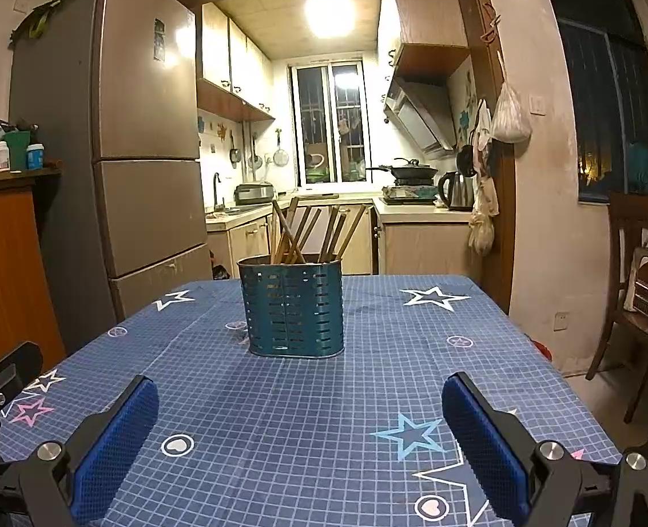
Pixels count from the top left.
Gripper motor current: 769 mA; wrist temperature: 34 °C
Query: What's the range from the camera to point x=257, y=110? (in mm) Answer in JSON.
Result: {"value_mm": 2876}
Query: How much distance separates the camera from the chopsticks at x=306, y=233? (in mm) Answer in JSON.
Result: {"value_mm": 498}
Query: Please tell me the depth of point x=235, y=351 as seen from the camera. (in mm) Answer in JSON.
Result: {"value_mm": 526}
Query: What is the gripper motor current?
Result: The gripper motor current is 769 mA.
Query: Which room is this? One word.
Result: Kitchen
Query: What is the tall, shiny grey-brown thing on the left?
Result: A refrigerator
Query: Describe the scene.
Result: A table with a blue checked, star-patterned cover fills the foreground, and a teal basket holding brown sticks stands on it. Behind it is a lit kitchen with a fridge, cabinets, a stove with a pan, and a window. Two dark gripper fingers with blue pads reach in from the bottom corners.
